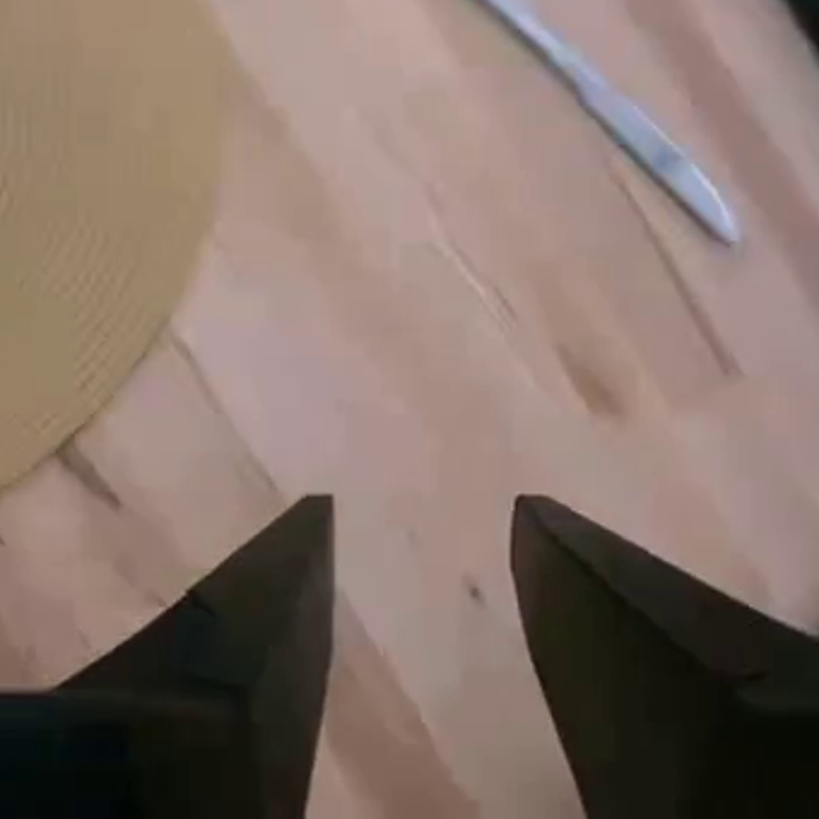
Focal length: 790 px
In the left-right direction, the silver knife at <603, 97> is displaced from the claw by 115 mm right.
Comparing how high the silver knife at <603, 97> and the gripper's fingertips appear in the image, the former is higher.
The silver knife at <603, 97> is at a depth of 384 mm.
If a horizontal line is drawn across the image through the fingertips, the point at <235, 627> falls below it.
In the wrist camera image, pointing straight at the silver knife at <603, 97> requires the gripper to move up.
